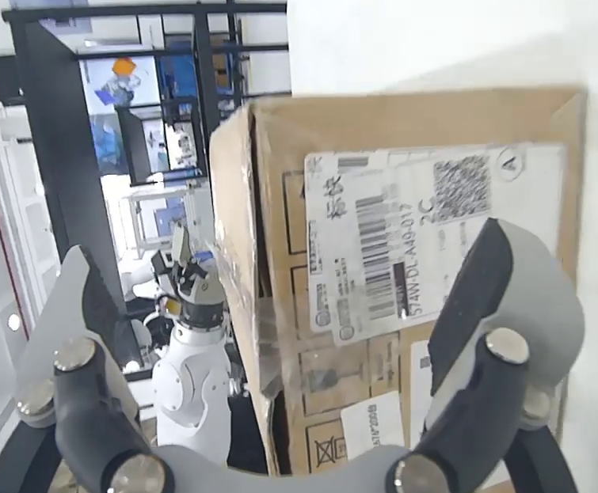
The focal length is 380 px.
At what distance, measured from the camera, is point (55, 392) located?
0.246 ft

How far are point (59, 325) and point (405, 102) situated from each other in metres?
0.128

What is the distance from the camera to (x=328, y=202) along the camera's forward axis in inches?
5.59

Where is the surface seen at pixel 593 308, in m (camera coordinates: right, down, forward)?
(0.145, 0.032, 0.188)

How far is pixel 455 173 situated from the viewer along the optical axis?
0.501ft

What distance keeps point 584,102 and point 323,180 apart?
128 millimetres

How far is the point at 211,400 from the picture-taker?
557 millimetres

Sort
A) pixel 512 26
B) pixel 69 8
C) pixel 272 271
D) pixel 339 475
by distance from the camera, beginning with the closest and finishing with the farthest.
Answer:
pixel 339 475, pixel 272 271, pixel 512 26, pixel 69 8

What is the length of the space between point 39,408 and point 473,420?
8.0cm

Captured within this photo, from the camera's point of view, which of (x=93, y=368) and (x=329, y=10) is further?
(x=329, y=10)

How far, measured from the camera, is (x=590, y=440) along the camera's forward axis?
0.205m

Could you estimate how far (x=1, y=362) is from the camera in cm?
455.2

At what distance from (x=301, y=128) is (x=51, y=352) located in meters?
0.095

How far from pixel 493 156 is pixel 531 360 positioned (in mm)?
102

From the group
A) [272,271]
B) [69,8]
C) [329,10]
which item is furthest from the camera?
[69,8]

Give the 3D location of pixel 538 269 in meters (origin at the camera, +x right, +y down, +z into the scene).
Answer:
(0.051, 0.006, 0.082)

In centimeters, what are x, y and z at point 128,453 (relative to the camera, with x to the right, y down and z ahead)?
(-2.9, 3.5, 6.7)

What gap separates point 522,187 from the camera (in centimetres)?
16.3

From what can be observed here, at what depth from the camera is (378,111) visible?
0.447ft

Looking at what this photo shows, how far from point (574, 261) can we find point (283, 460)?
0.555ft

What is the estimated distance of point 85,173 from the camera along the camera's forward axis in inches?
34.55

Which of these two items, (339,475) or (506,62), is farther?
(506,62)

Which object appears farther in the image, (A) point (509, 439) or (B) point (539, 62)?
(B) point (539, 62)
